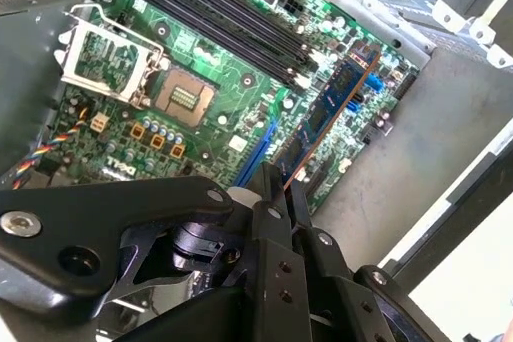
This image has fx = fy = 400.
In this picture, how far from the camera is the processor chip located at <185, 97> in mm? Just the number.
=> 324
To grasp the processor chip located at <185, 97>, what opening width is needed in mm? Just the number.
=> 39
